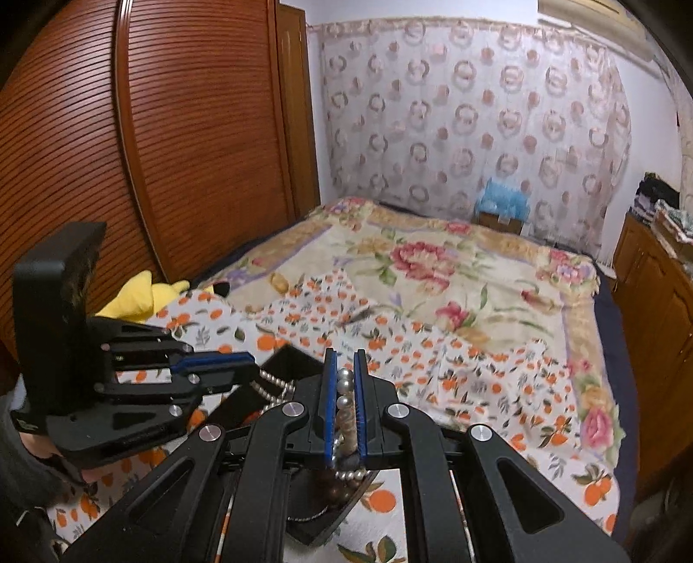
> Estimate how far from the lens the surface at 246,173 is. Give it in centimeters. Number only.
98.0
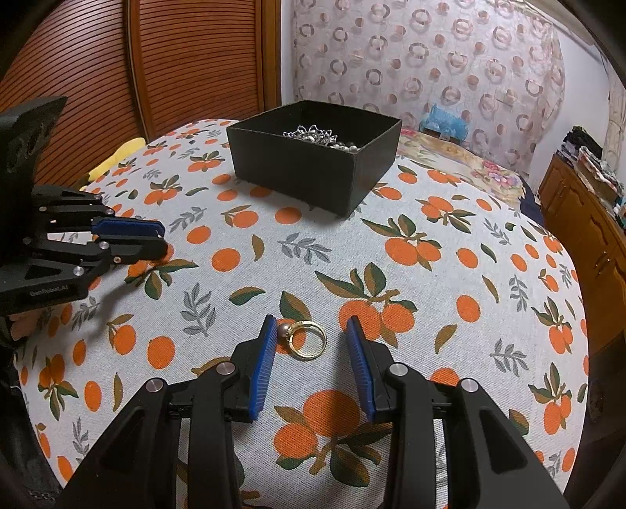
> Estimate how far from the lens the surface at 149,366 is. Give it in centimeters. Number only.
10.8
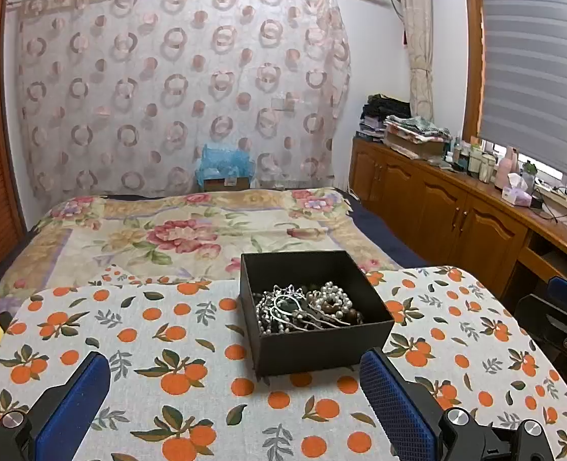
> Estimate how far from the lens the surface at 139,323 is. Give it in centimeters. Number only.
29.6
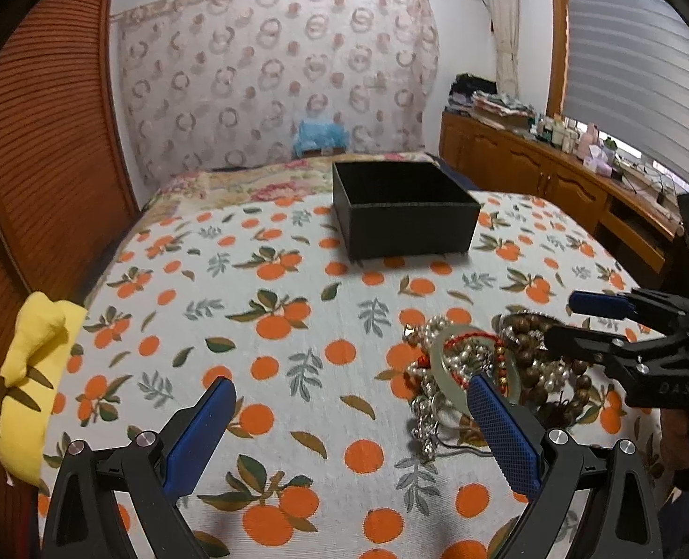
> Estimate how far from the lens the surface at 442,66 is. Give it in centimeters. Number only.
168.6
